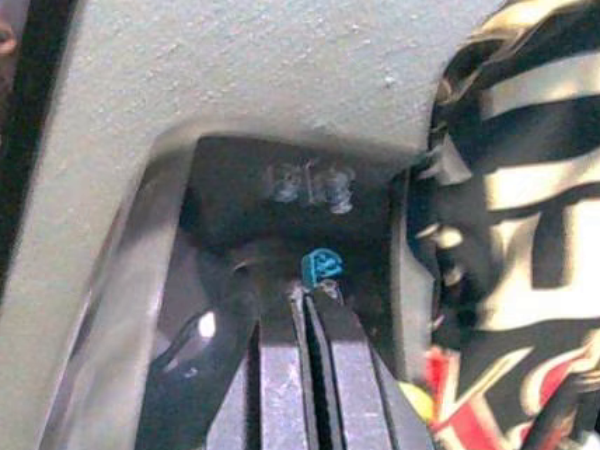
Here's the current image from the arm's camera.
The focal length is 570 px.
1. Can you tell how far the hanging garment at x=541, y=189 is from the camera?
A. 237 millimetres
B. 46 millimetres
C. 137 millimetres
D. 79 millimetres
C.
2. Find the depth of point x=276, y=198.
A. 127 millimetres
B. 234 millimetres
B.
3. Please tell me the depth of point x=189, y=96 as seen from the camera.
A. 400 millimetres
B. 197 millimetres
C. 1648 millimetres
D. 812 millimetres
A.
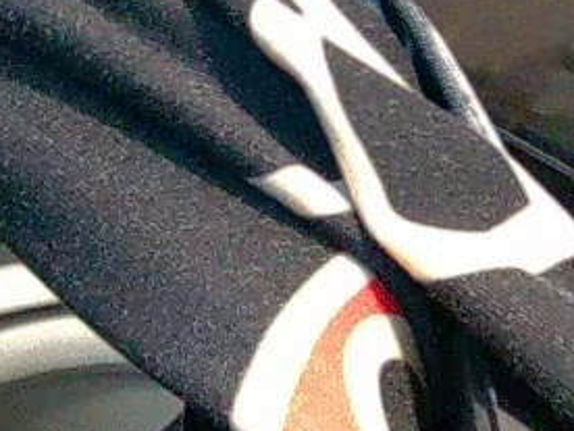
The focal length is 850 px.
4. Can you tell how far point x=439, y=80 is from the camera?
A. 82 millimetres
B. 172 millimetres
A.
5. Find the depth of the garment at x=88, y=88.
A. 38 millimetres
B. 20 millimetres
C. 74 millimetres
C.
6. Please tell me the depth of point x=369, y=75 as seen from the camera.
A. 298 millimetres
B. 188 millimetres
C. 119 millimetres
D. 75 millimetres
D.
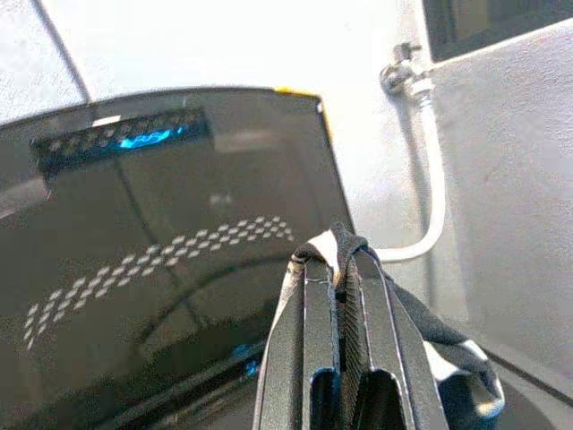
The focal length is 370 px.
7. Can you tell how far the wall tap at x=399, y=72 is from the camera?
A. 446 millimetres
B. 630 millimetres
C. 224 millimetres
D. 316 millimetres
B.
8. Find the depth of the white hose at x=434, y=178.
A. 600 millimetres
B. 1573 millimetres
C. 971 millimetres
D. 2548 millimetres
A.
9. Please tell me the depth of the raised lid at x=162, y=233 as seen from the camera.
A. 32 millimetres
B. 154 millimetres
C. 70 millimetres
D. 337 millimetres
D.
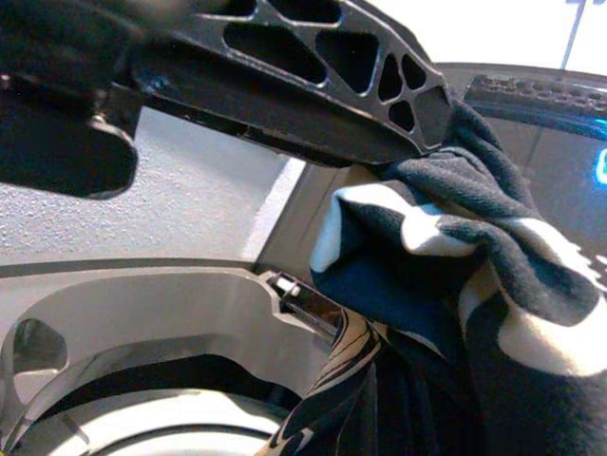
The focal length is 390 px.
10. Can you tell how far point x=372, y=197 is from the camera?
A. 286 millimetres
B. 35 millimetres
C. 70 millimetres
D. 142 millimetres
C.
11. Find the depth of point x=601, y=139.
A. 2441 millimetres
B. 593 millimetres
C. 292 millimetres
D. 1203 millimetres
C.
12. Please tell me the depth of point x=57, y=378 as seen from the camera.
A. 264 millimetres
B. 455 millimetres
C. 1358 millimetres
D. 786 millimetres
A.
